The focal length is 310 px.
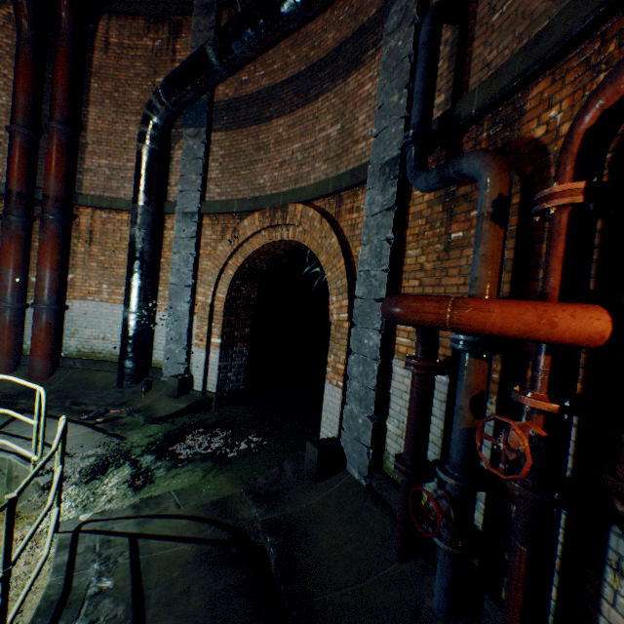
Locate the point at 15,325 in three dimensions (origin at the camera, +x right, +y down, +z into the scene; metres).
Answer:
(-7.21, 0.32, 7.57)

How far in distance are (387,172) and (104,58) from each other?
8846 millimetres

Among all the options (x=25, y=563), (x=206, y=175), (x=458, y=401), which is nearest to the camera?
(x=458, y=401)

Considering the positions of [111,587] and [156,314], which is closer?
[111,587]

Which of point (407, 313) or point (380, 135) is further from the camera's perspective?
point (380, 135)

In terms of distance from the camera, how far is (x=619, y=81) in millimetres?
1460

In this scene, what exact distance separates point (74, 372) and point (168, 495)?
5579mm

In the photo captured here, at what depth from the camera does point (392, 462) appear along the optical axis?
3.86 metres

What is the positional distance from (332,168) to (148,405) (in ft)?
20.5

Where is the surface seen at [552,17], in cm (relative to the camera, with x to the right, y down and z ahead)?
(182, -224, 237)

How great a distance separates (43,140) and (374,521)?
11.0 meters

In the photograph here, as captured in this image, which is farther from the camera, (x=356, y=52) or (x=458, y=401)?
(x=356, y=52)

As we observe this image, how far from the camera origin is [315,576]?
299 cm

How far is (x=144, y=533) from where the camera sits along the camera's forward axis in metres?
3.47

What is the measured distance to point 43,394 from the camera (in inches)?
165

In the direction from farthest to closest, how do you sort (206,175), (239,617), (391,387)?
(206,175) → (391,387) → (239,617)

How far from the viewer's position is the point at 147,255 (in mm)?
7582

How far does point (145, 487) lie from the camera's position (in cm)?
471

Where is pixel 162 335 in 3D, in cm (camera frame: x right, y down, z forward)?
(-387, 62, 806)

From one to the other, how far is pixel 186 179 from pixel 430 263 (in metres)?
6.61

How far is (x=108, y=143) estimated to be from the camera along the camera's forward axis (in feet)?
26.7

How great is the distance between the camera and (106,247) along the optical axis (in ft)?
26.9

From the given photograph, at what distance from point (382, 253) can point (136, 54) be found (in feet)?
29.5
